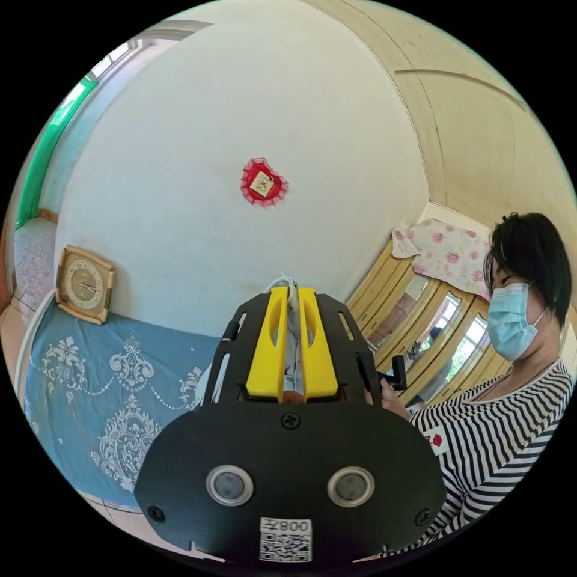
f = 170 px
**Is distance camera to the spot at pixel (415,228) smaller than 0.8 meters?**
no

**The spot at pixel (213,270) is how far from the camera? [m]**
roughly 1.101 meters

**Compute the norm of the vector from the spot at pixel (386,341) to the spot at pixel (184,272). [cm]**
roughly 211.5 centimeters

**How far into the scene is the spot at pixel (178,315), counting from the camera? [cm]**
roughly 112.4 centimeters

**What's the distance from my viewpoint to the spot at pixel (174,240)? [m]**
roughly 0.854 meters

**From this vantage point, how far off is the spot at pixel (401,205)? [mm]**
roughly 1744 millimeters

